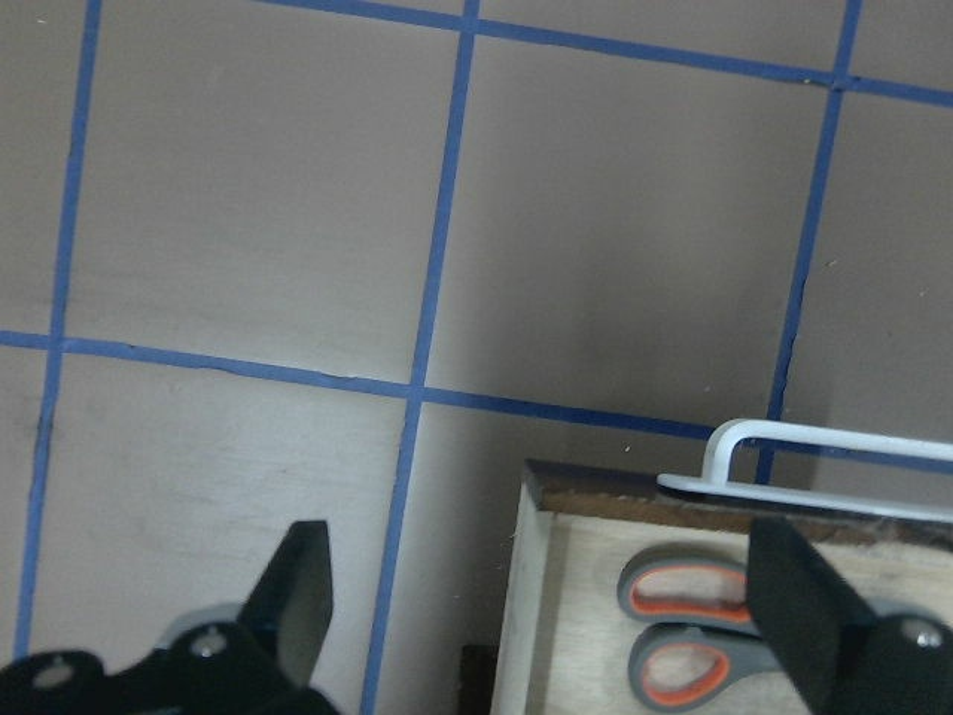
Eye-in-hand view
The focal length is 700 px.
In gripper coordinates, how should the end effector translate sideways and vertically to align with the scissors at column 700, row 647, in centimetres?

In the tool frame, pointing the fingers straight at the scissors at column 700, row 647 calls for a shift of 9 cm to the right and 14 cm down.

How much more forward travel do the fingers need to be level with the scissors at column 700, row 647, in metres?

The scissors at column 700, row 647 is 0.17 m ahead.

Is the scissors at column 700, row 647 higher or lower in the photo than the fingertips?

In the photo, the scissors at column 700, row 647 appears lower than the fingertips.

